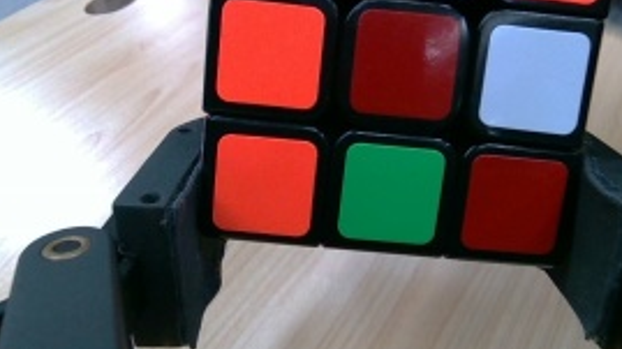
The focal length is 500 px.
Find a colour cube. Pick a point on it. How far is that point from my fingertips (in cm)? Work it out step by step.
Where the fingertips would meet: at (363, 176), depth ≈ 11.4 cm
Colour cube: at (408, 5), depth ≈ 8.0 cm
Ahead = object depth - fingertip depth = 8.0 - 11.4 = -3.4 cm
Right of the fingertips ≈ 0.4 cm
Down from the fingertips ≈ -2.9 cm
Distance = √(ahead² + right² + down²) = √((-3.4)² + 0.4² + (-2.9)²) = 4.5 cm
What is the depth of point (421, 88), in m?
0.082
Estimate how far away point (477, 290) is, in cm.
19.6
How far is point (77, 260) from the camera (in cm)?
6.8
